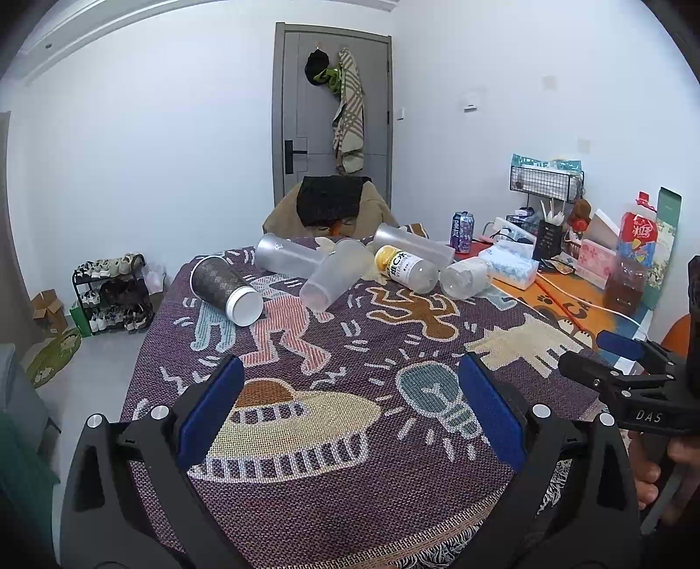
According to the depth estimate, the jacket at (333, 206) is 113.6 centimetres from the camera.
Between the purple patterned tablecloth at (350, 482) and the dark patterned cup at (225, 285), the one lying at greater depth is the dark patterned cup.
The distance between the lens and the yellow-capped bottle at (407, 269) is 49.1 centimetres.
